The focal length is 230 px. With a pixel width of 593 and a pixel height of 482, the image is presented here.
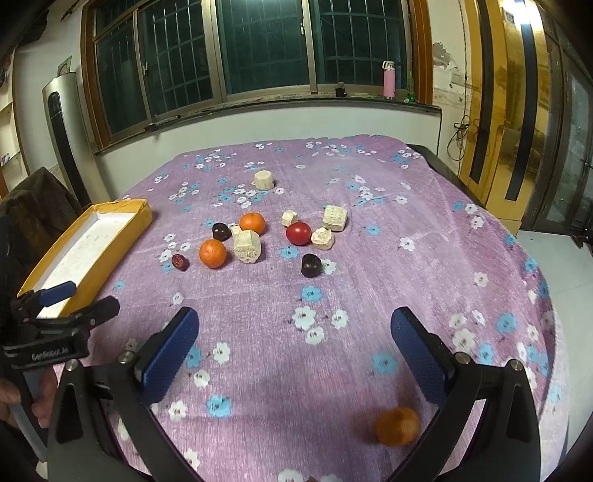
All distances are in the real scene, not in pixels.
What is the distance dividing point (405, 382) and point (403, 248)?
0.16 metres

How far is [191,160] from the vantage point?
1.964 feet

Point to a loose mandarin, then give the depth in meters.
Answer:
(397,425), 0.102 meters

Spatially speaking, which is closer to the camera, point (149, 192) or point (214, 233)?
point (214, 233)

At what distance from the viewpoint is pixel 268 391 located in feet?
0.50

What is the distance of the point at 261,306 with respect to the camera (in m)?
0.22

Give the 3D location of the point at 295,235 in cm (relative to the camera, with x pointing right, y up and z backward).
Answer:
(0.3, 1.1, -27.9)

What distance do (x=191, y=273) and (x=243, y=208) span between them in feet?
0.50

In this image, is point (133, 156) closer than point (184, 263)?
No

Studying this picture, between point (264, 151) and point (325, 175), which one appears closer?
point (325, 175)

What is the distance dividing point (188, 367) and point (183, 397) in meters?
0.03

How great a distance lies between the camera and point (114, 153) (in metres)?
1.39

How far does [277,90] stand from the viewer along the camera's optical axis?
117.3cm

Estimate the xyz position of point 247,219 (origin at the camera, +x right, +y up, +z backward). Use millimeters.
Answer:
(-61, 34, -299)

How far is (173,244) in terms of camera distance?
0.32 meters

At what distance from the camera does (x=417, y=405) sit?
0.407 feet

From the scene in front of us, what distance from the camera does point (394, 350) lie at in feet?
0.55

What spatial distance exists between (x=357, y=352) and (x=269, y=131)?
1334 millimetres
